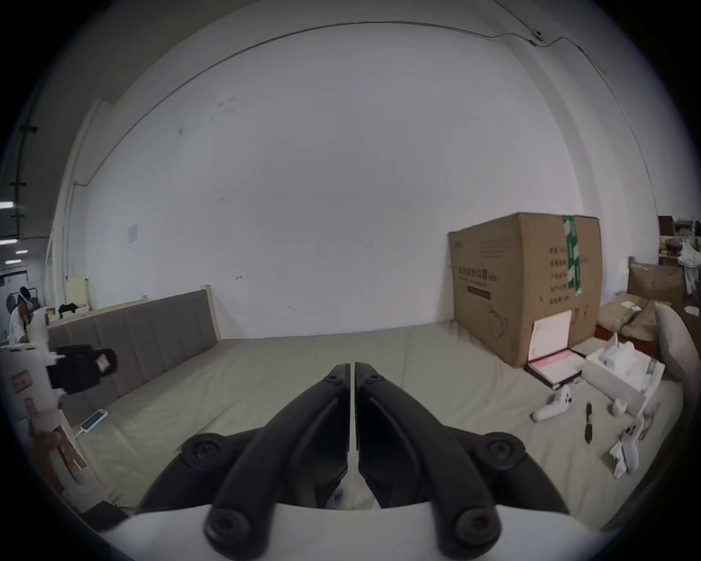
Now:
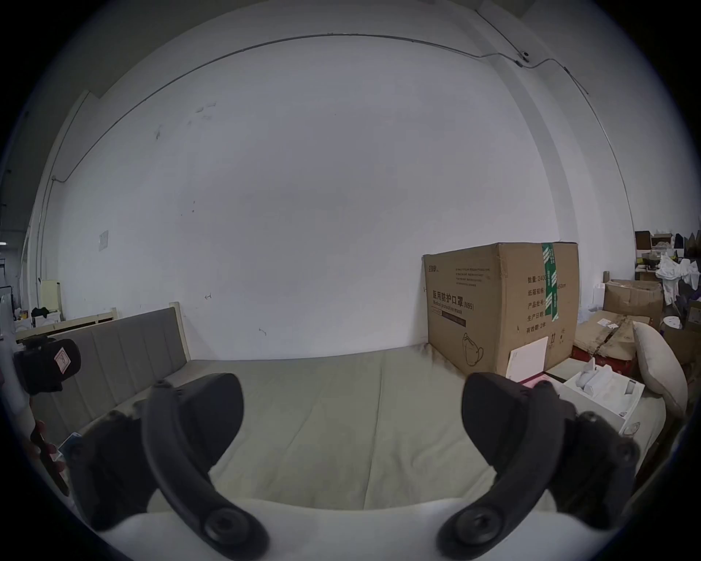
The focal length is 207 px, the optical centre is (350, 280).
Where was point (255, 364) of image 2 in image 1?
[284, 341]
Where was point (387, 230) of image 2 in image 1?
[412, 207]
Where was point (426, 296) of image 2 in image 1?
[452, 273]
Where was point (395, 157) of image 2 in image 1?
[416, 137]
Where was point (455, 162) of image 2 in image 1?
[476, 141]
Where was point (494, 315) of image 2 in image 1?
[517, 285]
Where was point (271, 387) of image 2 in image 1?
[300, 359]
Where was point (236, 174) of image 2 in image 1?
[261, 160]
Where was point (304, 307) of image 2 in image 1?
[333, 284]
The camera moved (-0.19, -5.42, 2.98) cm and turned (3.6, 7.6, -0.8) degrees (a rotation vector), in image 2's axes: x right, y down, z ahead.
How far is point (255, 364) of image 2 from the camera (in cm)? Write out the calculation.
Same point in image 1: (284, 341)
Lens distortion: too large to triangulate
Depth by eye ≈ 99.3 cm
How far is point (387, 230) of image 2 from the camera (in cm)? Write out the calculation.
Same point in image 1: (412, 207)
Lens distortion: small
Corrected for the turn = (412, 207) rotated by (-3.6, -7.6, 0.8) degrees = (383, 224)
Shift in y = 224 − 230 = -6 px, too small to triangulate
Depth by eye ≈ 108.6 cm
